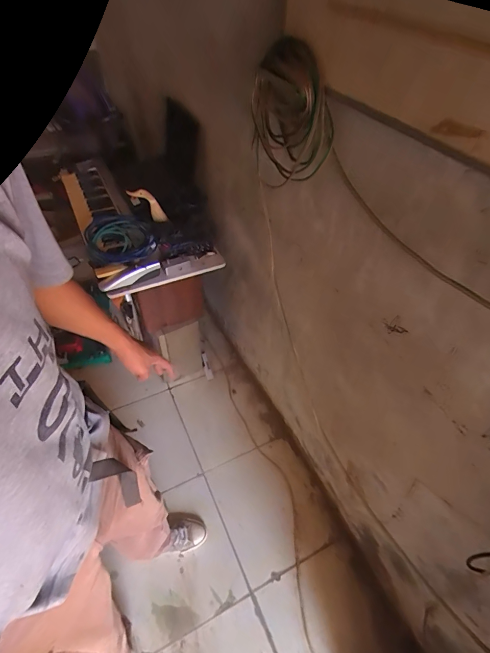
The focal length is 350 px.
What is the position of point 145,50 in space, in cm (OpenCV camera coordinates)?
(-38.8, -107.9, 136.8)

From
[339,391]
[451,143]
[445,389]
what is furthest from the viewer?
[339,391]

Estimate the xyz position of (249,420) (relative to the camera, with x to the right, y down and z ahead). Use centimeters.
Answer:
(2.0, 39.1, 145.8)

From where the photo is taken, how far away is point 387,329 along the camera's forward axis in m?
0.70

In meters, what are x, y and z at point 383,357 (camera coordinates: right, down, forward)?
(0.294, 0.066, 0.742)

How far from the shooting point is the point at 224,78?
0.96 metres

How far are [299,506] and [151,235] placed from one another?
3.565 feet

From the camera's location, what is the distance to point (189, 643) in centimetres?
99.9

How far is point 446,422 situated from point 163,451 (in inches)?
39.89

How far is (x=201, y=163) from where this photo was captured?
1.25 meters

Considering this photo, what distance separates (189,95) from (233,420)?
3.958 ft

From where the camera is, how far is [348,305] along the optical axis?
0.79m

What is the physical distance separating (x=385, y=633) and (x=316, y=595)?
21.1cm

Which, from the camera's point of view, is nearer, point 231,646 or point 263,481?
point 231,646

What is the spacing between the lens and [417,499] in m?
0.79

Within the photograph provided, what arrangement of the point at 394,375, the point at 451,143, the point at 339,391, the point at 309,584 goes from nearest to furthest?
the point at 451,143 < the point at 394,375 < the point at 339,391 < the point at 309,584

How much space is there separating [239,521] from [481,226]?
3.754 feet

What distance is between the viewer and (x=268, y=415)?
146.0 centimetres

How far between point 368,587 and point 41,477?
118.3cm

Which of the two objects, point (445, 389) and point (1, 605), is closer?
point (1, 605)

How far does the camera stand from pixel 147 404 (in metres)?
1.44

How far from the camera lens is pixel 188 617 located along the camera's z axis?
1.04 metres

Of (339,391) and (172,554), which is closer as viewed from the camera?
(339,391)
